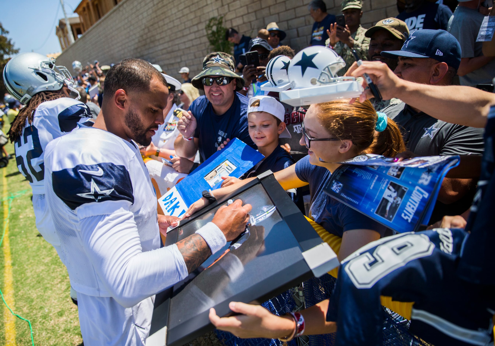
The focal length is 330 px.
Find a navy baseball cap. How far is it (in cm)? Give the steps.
Pixel: (430, 46)
Endpoints: (382, 51), (460, 47)
Span in pixels = √((460 - 382)² + (51 - 47)²) = 78 px
Physical span ≈ 25.5 cm
Depth = focal length · physical span / span in pixels = 330 · 25.5 / 78 = 107.9 cm
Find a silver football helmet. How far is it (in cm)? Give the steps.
Pixel: (35, 76)
Endpoints: (3, 75), (72, 76)
Span in pixels = √((72 - 3)² + (76 - 75)²) = 69 px
Physical span ≈ 30.5 cm
Depth = focal length · physical span / span in pixels = 330 · 30.5 / 69 = 145.9 cm
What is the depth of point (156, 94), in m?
0.920
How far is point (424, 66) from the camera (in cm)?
109.7
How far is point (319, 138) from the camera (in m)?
0.898
